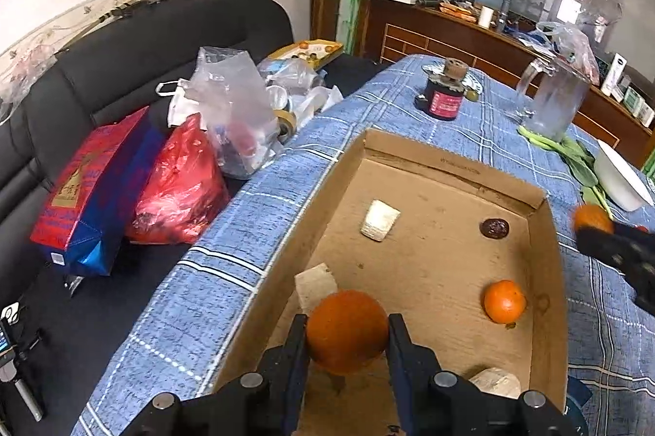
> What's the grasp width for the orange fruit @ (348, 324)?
1.2 inches.
